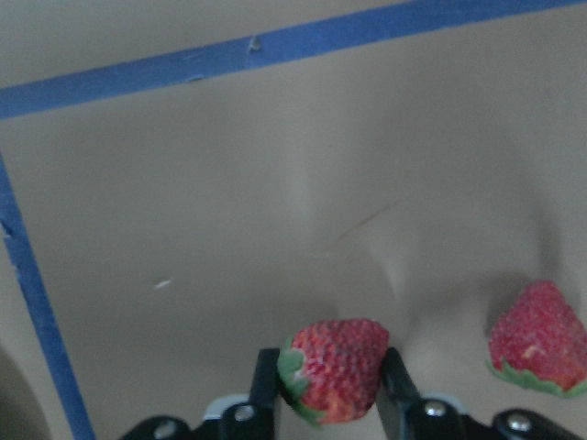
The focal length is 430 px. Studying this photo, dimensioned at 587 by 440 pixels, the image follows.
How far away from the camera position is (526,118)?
13.9cm

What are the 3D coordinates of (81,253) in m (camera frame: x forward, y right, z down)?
(0.157, -0.079, 0.012)

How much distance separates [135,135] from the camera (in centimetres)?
14.6

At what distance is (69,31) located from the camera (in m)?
0.139

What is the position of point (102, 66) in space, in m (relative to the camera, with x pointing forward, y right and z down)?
(0.141, -0.064, -0.052)

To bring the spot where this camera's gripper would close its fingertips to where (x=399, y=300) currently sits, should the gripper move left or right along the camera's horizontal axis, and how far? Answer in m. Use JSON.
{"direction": "right", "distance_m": 0.026}

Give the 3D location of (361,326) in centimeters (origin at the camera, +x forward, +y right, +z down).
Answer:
(14.3, 2.3, 3.5)

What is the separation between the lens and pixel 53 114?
146 millimetres

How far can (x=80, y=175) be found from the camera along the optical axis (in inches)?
5.92

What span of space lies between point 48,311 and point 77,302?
0.042 ft

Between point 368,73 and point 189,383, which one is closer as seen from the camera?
point 368,73

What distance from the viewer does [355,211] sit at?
0.487ft

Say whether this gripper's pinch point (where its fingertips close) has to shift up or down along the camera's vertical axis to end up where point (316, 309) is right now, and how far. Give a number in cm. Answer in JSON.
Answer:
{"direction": "up", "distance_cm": 2.5}

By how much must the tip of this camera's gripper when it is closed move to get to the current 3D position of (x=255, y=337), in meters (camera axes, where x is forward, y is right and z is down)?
(0.001, -0.027, -0.014)

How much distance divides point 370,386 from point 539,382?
0.172ft

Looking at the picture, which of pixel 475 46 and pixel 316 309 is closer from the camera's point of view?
pixel 475 46

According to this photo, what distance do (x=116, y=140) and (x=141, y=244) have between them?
0.038 metres

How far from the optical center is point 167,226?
0.502 ft

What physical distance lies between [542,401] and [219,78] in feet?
0.554

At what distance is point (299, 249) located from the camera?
0.153 m

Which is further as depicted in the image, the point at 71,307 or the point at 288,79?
the point at 71,307

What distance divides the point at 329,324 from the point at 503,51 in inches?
4.11

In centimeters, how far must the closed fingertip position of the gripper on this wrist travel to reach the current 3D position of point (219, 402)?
4.3

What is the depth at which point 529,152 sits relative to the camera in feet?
0.464

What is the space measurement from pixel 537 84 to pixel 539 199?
38 millimetres
